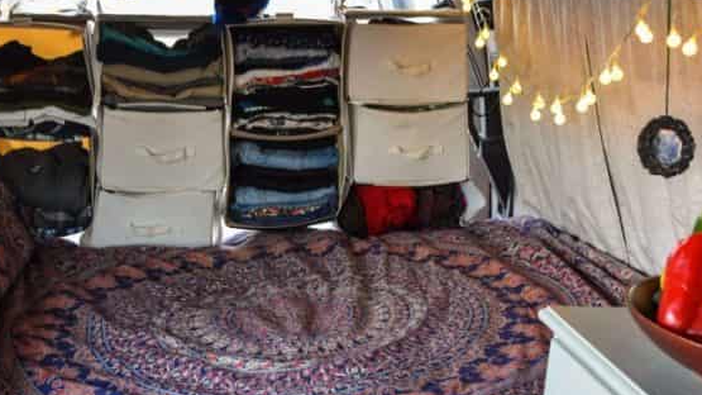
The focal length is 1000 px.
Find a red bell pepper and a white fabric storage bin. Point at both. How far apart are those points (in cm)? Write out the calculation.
Red bell pepper: pixel (701, 284), depth ≈ 105.1 cm
White fabric storage bin: pixel (153, 219), depth ≈ 225.3 cm
Difference in the image plane ≈ 76.5 cm
Depth difference = 225.3 − 105.1 = 120.2 cm
Distance = √(difference in the image plane² + depth difference²) = √(76.5² + 120.2²) = 142.5 cm
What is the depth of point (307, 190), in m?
2.37
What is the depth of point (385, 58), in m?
2.34
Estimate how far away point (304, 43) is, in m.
2.33
